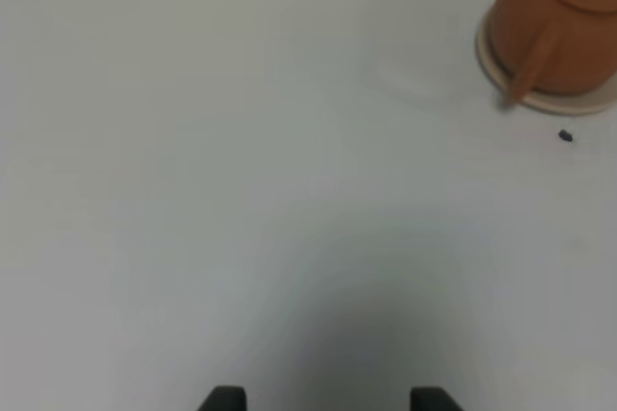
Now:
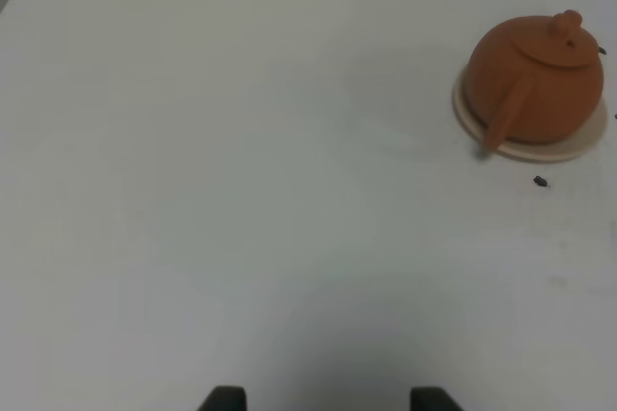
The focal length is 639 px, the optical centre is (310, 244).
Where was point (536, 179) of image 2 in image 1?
[561, 133]
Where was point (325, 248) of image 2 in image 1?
[336, 203]
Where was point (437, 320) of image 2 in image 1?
[450, 281]
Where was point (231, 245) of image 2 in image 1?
[237, 197]
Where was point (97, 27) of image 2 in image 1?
out of view
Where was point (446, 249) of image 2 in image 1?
[463, 206]
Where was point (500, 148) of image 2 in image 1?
[525, 99]
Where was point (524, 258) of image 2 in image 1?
[545, 217]
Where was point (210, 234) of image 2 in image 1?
[215, 186]
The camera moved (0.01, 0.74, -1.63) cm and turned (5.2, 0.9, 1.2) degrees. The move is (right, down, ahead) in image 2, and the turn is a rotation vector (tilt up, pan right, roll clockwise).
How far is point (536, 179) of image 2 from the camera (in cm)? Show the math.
In image 1: (561, 133)
Lens distortion: small
Without the rotation = (561, 133) rotated by (-5.2, -0.9, -1.2) degrees = (545, 187)
Shift in x = 545 - 536 = 9 px, too small to triangulate
Depth by eye: about 44.7 cm
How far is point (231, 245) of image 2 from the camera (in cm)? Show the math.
In image 1: (237, 197)
Lens distortion: small
Without the rotation = (237, 197) rotated by (-5.2, -0.9, -1.2) degrees = (227, 257)
Shift in y = 257 - 245 = 12 px
Pixels from centre = 257 - 244 = 13 px
Depth = (focal length * move down - pixels from centre * move ahead) / shift = (639 * 0.74 - 13 * (-1.63)) / 12 = (472.86 - (-21.19)) / 12 = 494.05 / 12 = 41.2 cm
